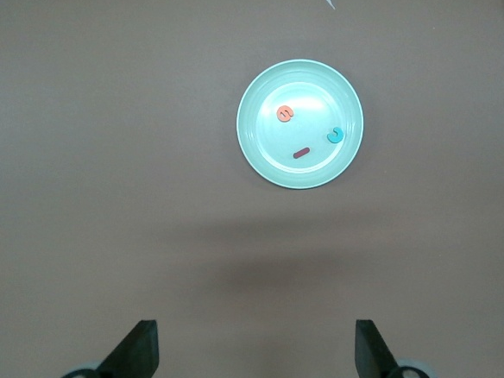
* **fingertips to the green plate at (323, 101) along approach axis:** 39 cm.
* **the green plate at (323, 101) sideways distance from gripper:** Right 8 cm.
